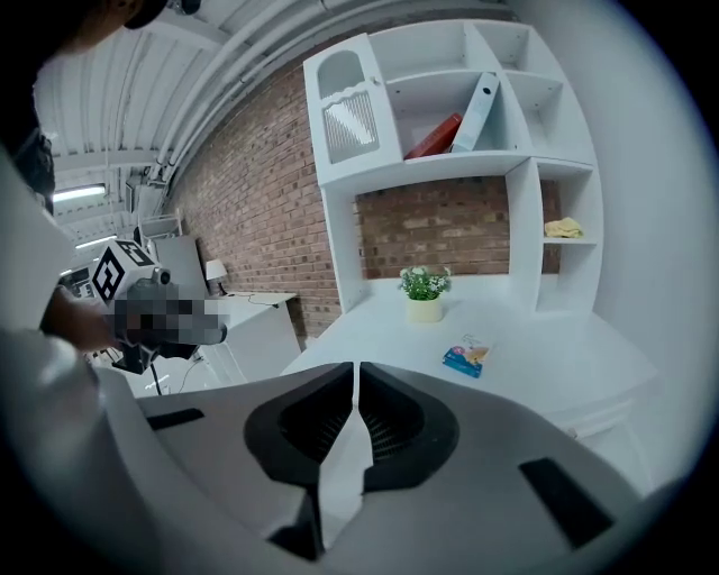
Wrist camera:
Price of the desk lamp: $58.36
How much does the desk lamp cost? The desk lamp costs $58.36.
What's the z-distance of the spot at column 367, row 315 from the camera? 661 millimetres
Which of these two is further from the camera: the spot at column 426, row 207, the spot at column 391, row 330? the spot at column 426, row 207
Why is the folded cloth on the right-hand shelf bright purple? The cloth on the right-hand shelf is actually yellow, not purple.
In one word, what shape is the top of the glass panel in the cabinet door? Arched
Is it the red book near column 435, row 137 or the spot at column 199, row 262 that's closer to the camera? the red book near column 435, row 137
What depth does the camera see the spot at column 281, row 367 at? 1027 millimetres
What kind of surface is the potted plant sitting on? A white desk
